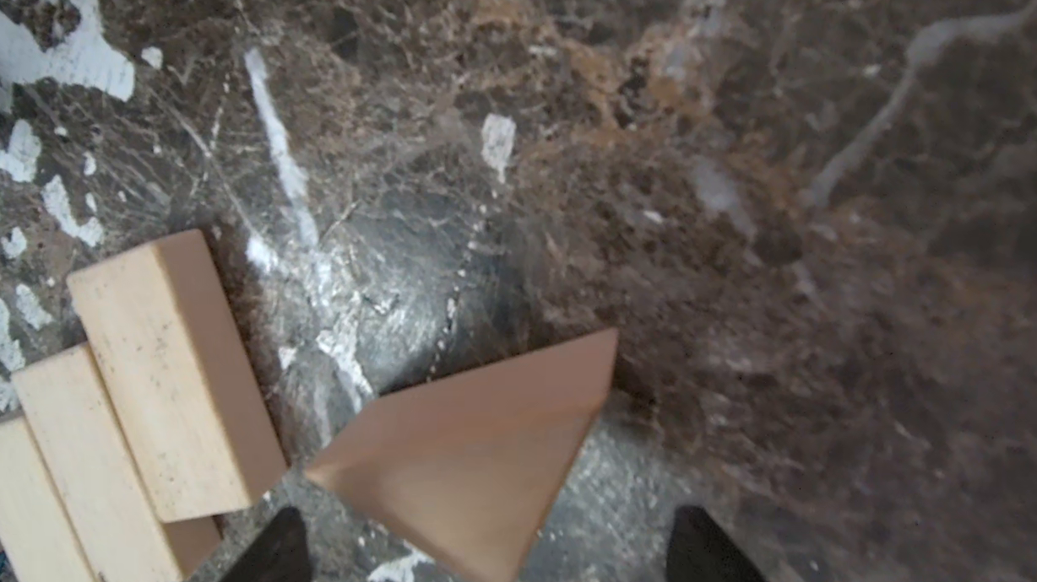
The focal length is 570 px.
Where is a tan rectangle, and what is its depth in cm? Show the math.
Position in the image: (150, 303)
Opposite edges: (131, 249), (226, 511)
Size in pixels = sqrt((226 - 131)^2 + (511 - 249)^2) = 279 px
Actual size ≈ 5.9 cm
Depth = focal length * actual size / size in pixels = 570 * 5.9 / 279 = 12.1 cm
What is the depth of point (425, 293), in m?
0.121
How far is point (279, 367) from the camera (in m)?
0.137
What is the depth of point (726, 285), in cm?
10.4
